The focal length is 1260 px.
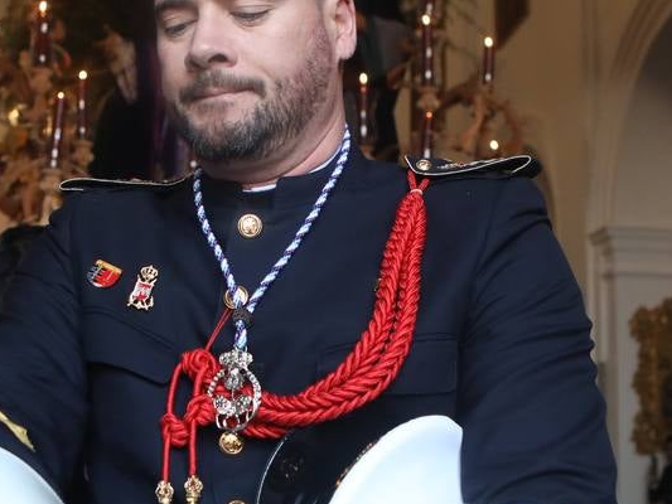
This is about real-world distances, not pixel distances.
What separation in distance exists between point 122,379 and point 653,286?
9.86 metres

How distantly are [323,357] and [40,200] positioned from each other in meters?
3.20

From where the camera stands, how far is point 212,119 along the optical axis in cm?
148

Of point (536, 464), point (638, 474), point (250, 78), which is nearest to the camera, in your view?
point (536, 464)

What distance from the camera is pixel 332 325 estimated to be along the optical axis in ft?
4.95

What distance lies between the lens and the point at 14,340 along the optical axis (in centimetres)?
149

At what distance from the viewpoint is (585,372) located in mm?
1362

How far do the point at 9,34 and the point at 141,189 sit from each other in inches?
195

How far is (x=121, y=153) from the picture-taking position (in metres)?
4.94

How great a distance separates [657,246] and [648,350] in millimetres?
910

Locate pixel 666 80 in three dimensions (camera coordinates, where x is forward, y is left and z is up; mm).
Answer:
(10753, -2744, 1431)

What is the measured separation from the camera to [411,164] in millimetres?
1656

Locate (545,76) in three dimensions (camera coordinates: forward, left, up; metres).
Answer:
(12.40, -2.01, 1.70)

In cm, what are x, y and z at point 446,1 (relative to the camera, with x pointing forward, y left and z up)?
(599, -52, 117)

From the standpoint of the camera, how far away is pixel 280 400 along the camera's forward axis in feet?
4.65

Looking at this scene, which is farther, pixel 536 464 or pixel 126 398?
pixel 126 398

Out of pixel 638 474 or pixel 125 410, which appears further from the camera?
pixel 638 474

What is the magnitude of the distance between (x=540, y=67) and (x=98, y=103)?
6743 mm

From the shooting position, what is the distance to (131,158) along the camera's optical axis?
4920 millimetres

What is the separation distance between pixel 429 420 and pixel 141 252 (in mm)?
591

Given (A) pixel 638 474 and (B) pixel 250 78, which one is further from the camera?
(A) pixel 638 474

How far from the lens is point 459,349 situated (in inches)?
57.7

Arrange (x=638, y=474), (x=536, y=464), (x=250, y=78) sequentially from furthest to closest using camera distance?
(x=638, y=474)
(x=250, y=78)
(x=536, y=464)
